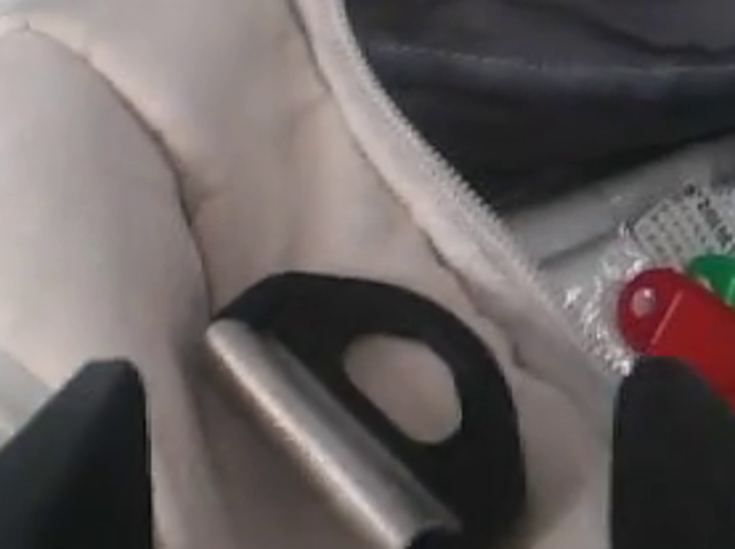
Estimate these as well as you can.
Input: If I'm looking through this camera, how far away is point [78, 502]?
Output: Depth: 9.5 cm.
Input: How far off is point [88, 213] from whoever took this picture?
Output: 21.2 cm from the camera.
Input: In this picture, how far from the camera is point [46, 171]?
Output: 21.5 cm from the camera.
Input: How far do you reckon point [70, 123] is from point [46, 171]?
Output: Looks like 1.1 cm.
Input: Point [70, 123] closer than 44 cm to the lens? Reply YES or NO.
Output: YES
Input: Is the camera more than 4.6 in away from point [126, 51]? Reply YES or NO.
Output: YES
